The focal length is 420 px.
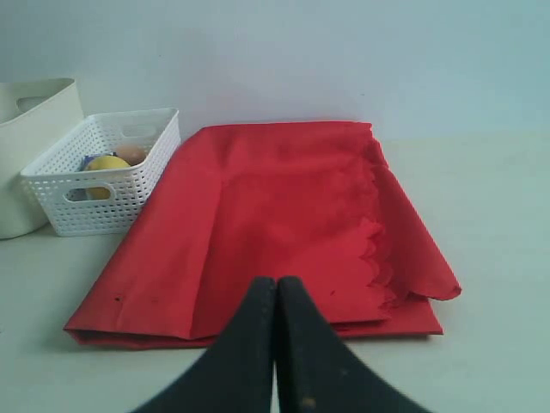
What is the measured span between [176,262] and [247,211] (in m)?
0.12

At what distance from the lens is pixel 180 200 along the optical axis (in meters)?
0.51

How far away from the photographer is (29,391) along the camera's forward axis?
12.96 inches

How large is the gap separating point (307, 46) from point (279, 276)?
1.223 ft

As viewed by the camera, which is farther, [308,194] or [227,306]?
[308,194]

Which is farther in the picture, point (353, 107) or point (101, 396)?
point (353, 107)

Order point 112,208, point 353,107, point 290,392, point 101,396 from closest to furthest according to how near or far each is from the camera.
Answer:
point 290,392 → point 101,396 → point 112,208 → point 353,107

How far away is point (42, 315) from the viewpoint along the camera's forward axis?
0.41 metres

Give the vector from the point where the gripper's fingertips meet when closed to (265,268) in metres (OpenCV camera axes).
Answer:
(-0.009, 0.044, 0.294)

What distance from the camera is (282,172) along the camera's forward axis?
0.59 metres

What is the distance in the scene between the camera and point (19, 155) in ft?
1.67

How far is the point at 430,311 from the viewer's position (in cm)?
35.4

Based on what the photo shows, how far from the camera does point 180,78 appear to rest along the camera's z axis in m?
0.67

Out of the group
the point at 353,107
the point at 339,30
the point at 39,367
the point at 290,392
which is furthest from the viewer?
the point at 353,107

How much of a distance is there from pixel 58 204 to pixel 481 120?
616mm

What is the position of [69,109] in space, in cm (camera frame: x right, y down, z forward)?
(-29.4, -11.6, 61.6)

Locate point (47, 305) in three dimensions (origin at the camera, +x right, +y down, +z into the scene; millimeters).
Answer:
(-223, 113, 422)

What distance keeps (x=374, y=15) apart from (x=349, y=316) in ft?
1.43

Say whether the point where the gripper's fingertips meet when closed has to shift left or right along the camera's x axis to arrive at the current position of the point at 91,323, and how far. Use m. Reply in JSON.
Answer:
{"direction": "left", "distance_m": 0.150}

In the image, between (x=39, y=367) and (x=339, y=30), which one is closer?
(x=39, y=367)

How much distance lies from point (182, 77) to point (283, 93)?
0.16 metres

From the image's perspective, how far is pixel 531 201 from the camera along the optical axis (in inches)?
19.62

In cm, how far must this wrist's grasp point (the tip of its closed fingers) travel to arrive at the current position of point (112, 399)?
26.1

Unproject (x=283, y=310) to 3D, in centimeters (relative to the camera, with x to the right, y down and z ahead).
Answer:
(0.2, 2.7, 9.6)

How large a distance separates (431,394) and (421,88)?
470 millimetres

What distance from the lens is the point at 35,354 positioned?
0.36 m

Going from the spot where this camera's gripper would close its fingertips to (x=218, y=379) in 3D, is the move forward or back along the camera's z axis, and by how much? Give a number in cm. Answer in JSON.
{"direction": "back", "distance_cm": 5.1}
